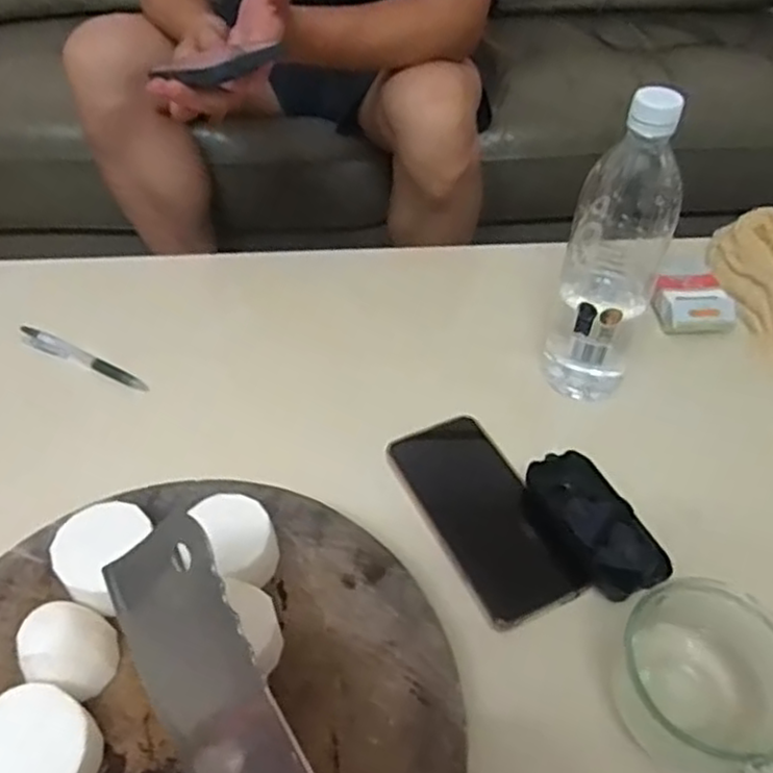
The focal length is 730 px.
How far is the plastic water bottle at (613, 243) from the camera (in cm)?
53.7
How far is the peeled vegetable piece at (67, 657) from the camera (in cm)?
38.9
